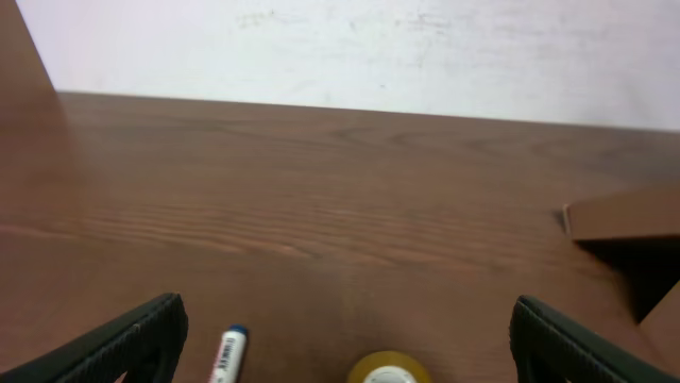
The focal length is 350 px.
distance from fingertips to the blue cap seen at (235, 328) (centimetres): 17.2
